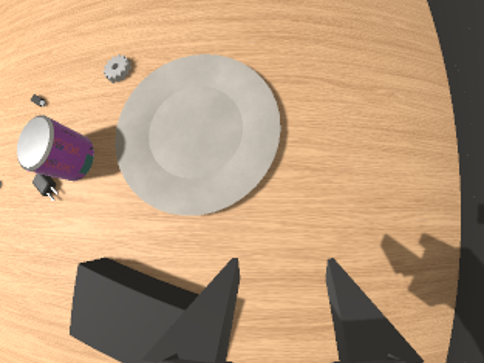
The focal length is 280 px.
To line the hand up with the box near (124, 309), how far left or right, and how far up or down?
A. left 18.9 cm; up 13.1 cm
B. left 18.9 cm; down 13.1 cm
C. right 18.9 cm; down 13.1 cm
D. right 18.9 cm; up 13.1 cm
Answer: B. left 18.9 cm; down 13.1 cm
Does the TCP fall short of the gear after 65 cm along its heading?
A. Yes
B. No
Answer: B. No
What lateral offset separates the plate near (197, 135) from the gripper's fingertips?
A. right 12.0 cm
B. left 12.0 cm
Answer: B. left 12.0 cm
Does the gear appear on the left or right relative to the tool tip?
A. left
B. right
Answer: A. left
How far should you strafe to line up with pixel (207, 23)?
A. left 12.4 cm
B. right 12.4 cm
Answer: A. left 12.4 cm
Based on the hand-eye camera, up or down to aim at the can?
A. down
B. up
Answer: B. up
